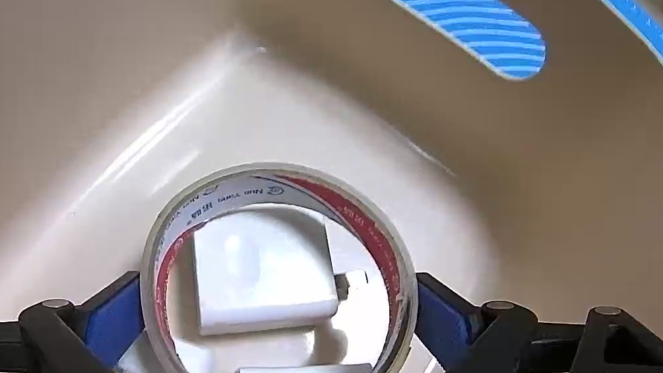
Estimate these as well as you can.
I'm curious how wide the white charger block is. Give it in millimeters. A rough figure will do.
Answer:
roughly 50 millimetres
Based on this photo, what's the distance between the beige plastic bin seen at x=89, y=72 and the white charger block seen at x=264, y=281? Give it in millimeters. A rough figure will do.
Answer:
Looks like 101 millimetres.
